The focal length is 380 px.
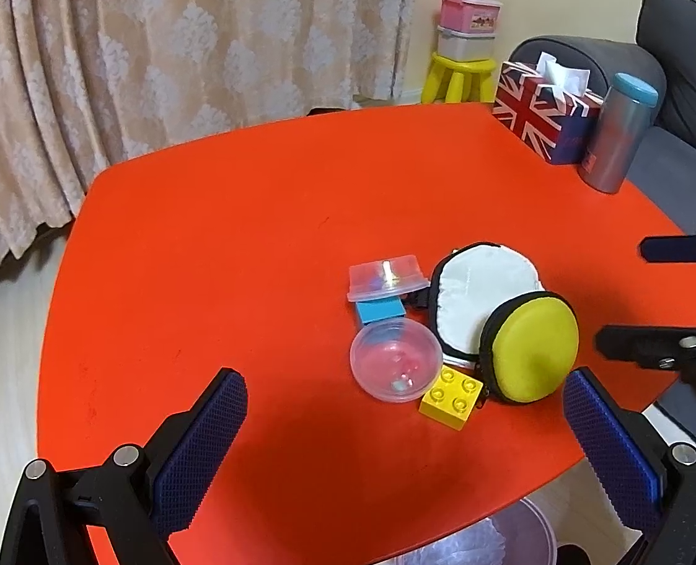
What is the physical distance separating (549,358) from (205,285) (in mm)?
277

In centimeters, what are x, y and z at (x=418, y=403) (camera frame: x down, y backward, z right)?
(8.2, -24.5, 4.6)

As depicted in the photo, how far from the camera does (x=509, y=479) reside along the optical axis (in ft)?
0.67

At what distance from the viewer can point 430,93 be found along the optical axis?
60.16 inches

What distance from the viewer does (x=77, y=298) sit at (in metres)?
0.31

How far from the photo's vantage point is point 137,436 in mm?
226

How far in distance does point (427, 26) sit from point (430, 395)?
5.141 ft

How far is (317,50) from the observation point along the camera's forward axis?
3.681 ft

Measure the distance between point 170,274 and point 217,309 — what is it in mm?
70

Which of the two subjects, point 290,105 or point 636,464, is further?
point 290,105

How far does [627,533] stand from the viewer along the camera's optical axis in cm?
48.0

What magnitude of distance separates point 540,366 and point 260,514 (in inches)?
7.85

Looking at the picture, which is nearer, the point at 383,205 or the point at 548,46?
the point at 383,205

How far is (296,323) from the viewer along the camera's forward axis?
291 millimetres

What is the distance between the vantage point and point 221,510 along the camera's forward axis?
19.7cm

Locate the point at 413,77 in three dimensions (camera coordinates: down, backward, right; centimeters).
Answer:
(-89.2, -146.5, 25.8)

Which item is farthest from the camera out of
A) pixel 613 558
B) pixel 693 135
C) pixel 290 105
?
pixel 290 105

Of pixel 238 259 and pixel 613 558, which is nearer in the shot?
pixel 238 259

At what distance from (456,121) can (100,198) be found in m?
0.52

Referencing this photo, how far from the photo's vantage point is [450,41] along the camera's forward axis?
1289mm

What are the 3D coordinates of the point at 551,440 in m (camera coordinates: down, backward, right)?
(0.111, -0.218, 0.136)

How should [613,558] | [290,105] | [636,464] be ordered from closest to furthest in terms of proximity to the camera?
[636,464], [613,558], [290,105]

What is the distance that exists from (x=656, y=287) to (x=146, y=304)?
498 millimetres
